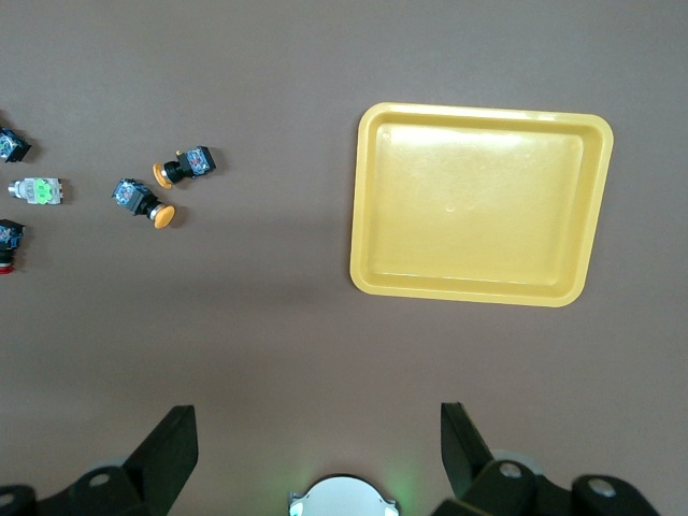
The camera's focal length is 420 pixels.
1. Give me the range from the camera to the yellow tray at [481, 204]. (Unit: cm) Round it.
59 cm
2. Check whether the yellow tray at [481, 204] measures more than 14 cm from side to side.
yes
